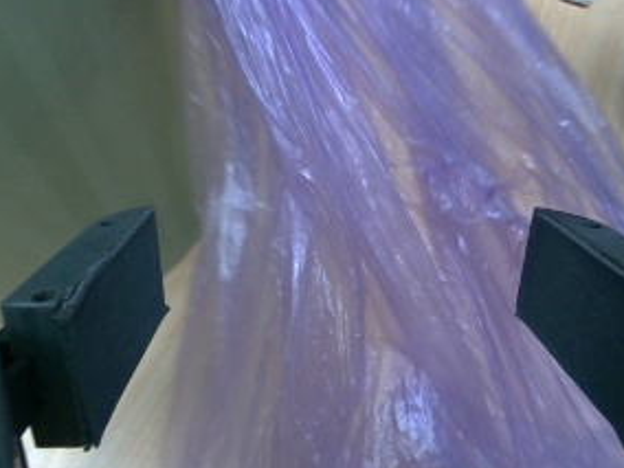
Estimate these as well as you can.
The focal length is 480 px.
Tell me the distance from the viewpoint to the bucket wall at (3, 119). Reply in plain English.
Somewhere near 14.0 cm.

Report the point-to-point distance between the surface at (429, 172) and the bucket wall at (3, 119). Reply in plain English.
That's roughly 20.2 cm.

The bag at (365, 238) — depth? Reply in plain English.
I'd estimate 23.7 cm.

